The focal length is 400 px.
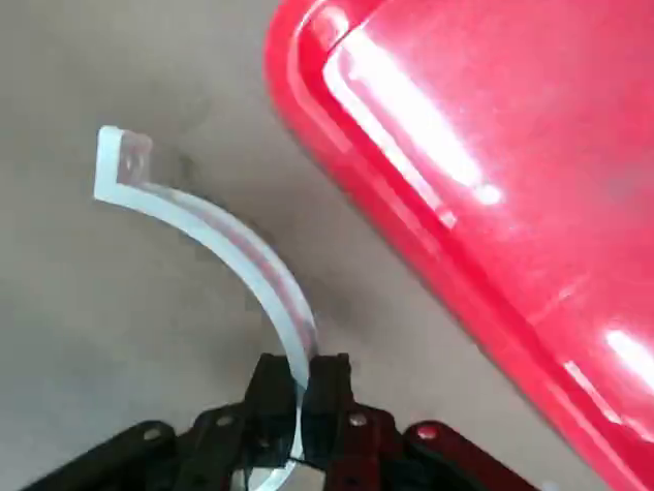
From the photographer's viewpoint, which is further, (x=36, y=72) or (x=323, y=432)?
(x=36, y=72)

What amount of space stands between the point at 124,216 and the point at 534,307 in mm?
225

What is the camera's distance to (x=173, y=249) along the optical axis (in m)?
0.216

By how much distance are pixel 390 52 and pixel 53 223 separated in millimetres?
196

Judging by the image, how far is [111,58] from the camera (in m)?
0.192

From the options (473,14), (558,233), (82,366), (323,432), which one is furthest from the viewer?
(82,366)

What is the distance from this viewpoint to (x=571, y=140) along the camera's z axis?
190 mm

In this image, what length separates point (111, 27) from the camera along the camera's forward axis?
0.619 ft

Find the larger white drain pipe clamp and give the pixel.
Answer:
(216, 229)

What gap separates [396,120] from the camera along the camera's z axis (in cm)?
19.2

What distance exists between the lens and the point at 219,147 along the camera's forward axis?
7.88 inches

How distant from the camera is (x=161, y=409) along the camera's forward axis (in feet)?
0.796

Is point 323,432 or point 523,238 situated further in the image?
point 523,238

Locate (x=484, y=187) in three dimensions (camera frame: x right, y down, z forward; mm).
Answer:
(78, -29, 198)

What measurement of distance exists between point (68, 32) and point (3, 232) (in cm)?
11.2

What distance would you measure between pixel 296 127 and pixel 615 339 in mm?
204

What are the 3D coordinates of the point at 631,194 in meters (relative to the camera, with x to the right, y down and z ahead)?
(0.151, -0.025, 0.195)

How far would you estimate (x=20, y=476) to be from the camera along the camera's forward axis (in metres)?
0.262
